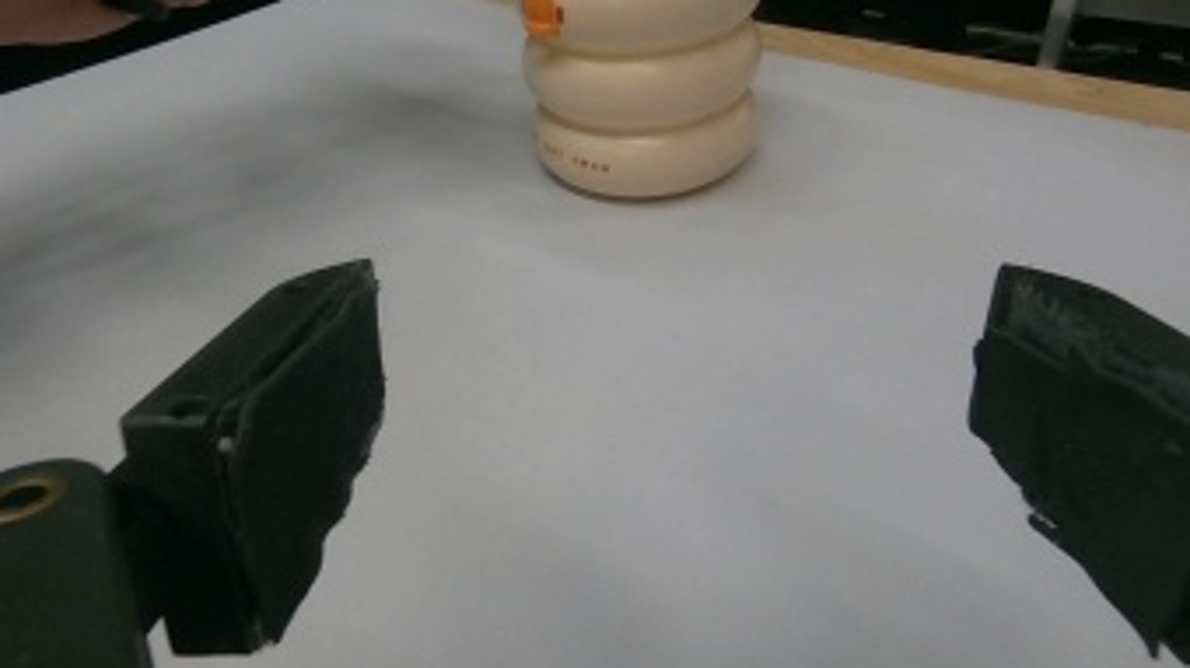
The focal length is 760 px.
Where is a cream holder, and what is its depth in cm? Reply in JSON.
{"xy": [645, 43], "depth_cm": 28.2}
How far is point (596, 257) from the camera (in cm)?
29.6
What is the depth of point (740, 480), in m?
0.207
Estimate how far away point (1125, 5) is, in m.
1.438
